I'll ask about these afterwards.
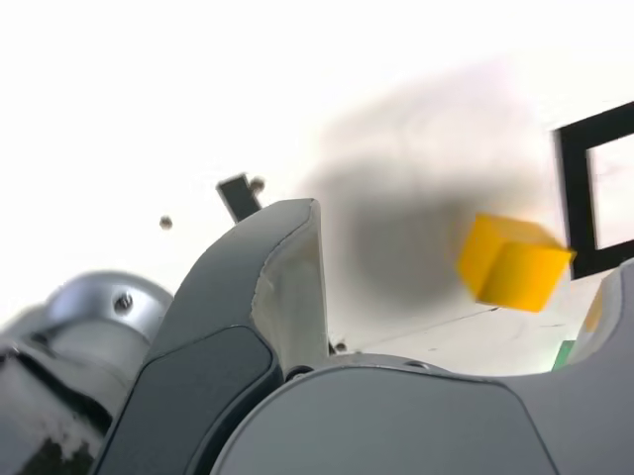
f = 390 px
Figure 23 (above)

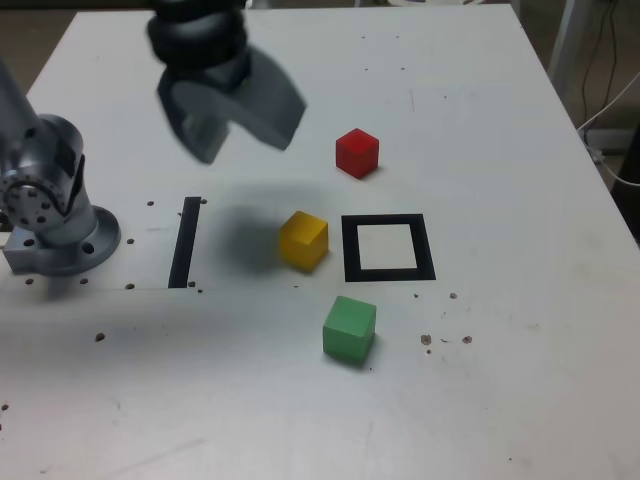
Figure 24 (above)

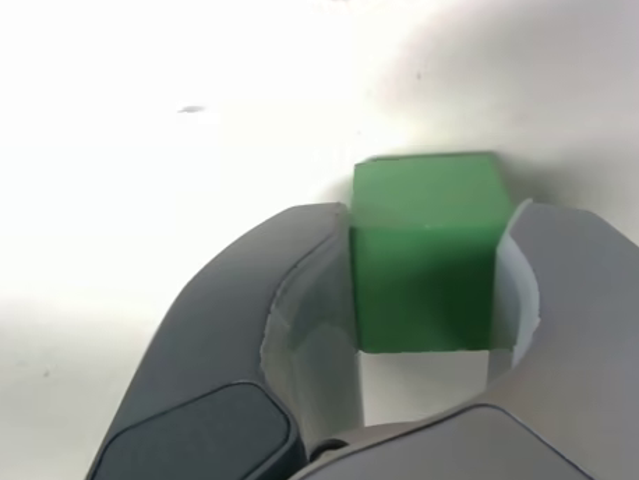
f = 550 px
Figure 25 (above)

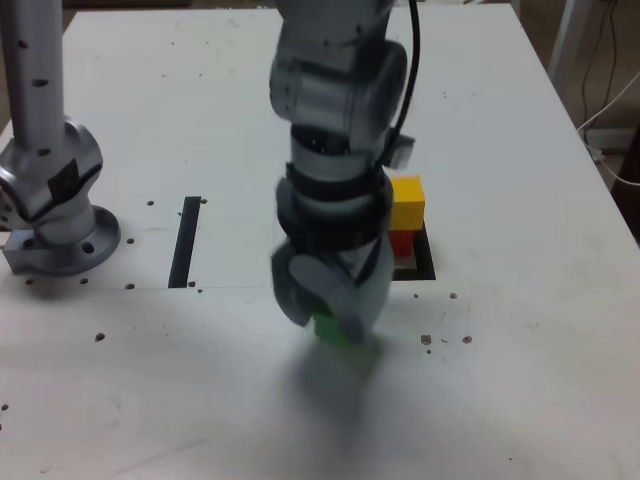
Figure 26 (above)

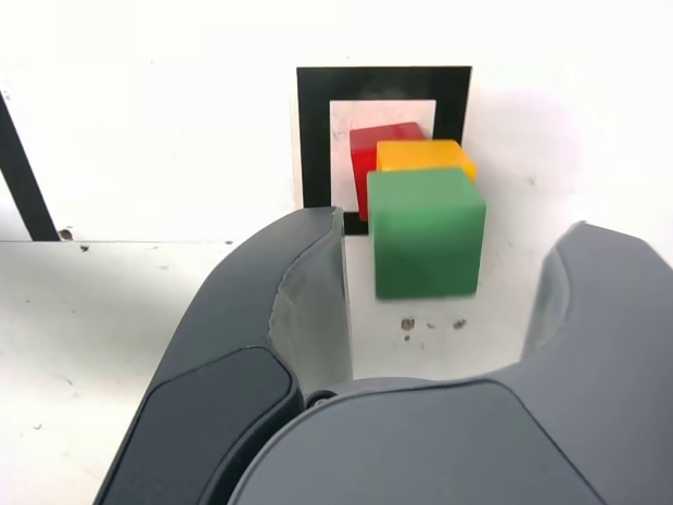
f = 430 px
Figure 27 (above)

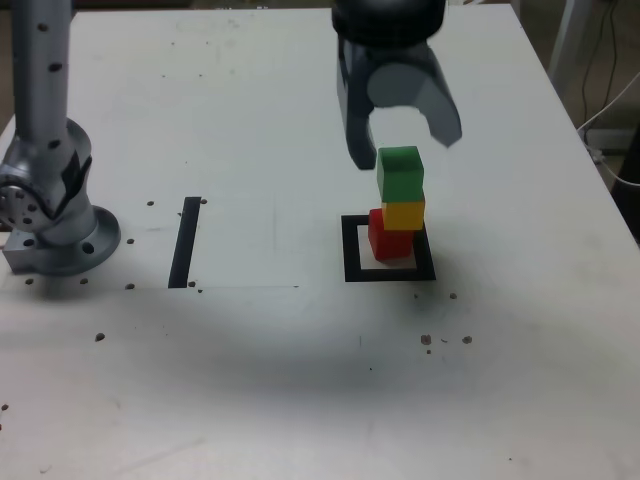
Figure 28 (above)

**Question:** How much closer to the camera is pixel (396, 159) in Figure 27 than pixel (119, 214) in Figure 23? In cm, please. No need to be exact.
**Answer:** 5 cm

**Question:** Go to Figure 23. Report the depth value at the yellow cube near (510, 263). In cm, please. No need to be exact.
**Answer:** 21 cm

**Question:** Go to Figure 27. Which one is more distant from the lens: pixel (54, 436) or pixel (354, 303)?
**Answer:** pixel (54, 436)

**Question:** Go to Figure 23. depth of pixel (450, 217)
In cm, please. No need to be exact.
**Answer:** 24 cm

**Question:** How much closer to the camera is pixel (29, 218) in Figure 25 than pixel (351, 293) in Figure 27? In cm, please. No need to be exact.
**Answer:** 12 cm

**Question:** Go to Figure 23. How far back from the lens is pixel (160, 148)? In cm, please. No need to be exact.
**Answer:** 22 cm

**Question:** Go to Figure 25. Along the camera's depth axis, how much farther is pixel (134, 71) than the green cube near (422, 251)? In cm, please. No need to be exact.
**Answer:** 5 cm

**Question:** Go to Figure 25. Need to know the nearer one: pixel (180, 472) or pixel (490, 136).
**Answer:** pixel (180, 472)

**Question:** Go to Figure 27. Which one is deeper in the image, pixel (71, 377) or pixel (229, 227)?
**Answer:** pixel (71, 377)

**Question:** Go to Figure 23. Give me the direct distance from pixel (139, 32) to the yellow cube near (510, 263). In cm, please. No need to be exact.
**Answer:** 23 cm

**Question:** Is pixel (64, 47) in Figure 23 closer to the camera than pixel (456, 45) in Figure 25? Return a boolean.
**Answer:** false

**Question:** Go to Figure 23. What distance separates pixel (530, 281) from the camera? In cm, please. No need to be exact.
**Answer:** 21 cm

